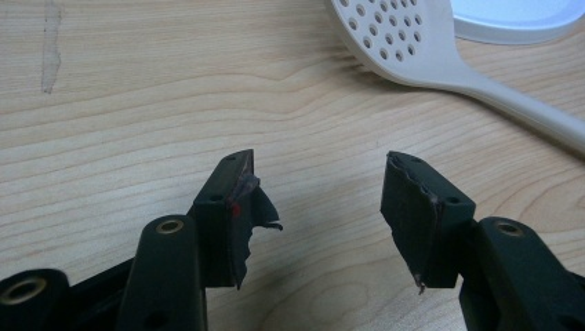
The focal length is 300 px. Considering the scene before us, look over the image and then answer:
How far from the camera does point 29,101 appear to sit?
0.501 feet

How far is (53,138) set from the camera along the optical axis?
0.470ft

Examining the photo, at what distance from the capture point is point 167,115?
15.6 cm

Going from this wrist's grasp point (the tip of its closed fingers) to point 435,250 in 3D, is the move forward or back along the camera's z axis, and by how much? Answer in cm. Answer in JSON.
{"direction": "back", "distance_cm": 3.7}

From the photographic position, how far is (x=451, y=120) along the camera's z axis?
0.173 m

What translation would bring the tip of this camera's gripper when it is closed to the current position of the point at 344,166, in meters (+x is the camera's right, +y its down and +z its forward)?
(0.016, -0.002, 0.039)

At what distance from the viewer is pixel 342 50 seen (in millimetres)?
195

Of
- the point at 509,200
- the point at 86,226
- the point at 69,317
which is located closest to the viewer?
the point at 69,317

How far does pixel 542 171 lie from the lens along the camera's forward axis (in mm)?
160

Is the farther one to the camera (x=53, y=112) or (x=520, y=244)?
(x=53, y=112)

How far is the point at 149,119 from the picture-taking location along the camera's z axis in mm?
154

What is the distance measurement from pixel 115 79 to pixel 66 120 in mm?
34

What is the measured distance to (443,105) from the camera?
0.584 feet

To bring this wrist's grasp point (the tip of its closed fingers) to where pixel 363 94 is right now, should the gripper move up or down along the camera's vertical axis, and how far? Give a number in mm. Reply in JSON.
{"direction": "up", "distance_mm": 44}

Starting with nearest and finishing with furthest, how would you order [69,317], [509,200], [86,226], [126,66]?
1. [69,317]
2. [86,226]
3. [509,200]
4. [126,66]

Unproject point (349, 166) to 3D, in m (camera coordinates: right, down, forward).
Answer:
(0.029, 0.000, 0.151)

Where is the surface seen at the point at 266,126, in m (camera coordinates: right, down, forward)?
(-0.014, -0.021, 0.158)

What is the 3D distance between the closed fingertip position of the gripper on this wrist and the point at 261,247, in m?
0.043

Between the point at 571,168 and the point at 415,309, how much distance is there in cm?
12.5

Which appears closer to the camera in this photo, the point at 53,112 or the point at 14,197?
the point at 14,197

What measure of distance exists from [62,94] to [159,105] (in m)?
0.051

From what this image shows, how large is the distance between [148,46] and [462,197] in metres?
0.186

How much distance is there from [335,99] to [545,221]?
12.1 cm

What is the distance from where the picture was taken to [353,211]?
13.9cm

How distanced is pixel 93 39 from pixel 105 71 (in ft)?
0.097

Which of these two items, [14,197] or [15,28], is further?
[15,28]

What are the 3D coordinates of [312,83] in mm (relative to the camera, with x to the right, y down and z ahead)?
(12, -49, 177)
